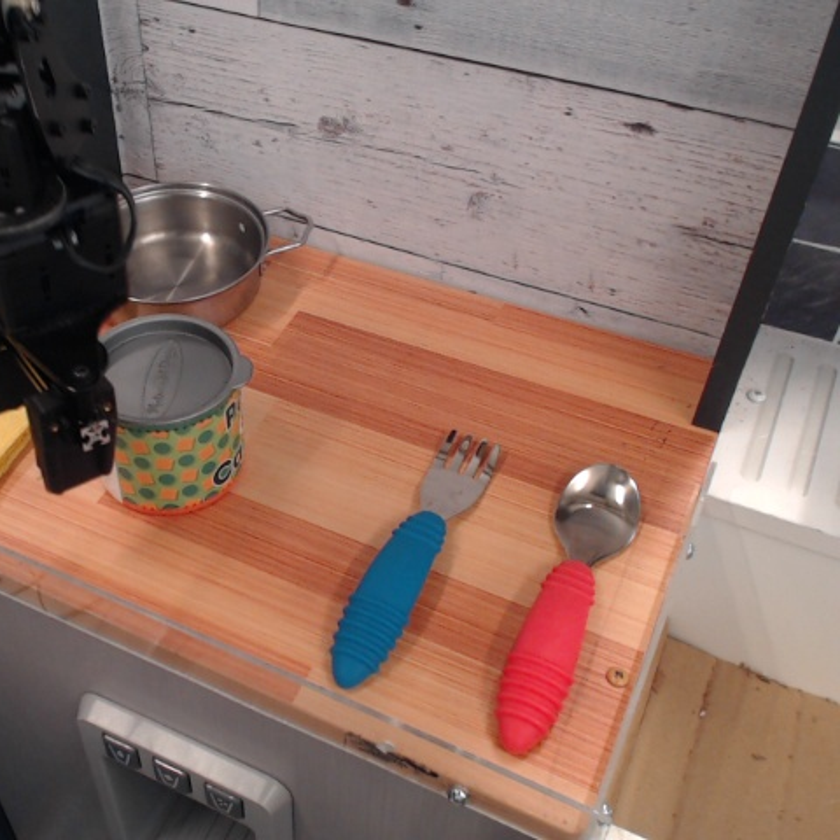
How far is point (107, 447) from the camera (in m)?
0.395
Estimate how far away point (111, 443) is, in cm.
39.1
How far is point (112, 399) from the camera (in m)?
0.376
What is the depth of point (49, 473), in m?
0.389
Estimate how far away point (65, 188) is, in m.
0.358
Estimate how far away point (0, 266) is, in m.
0.350
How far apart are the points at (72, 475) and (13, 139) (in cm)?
13.1
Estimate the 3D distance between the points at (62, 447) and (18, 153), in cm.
10.4
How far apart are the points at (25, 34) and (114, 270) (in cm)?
9.6
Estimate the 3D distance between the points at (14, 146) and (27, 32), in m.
0.037
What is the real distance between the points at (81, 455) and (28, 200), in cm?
10.1
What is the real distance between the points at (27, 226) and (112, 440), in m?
0.087
